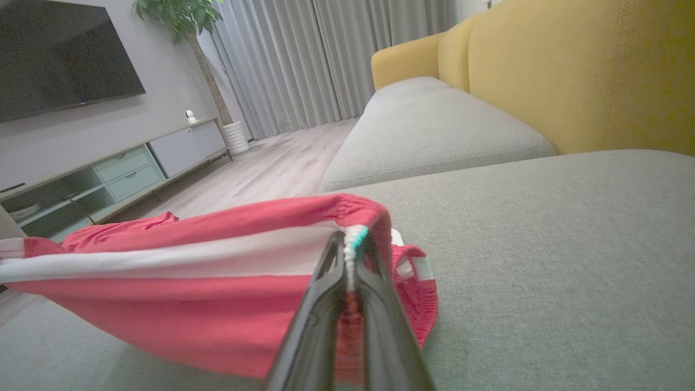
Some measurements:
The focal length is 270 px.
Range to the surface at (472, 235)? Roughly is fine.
11 in
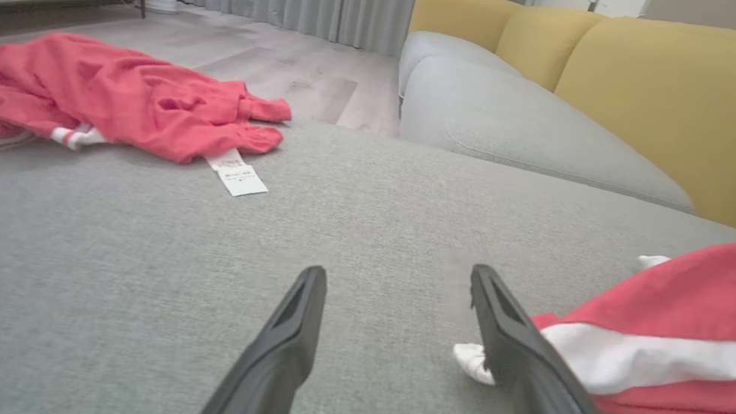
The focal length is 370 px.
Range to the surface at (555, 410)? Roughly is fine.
2 in
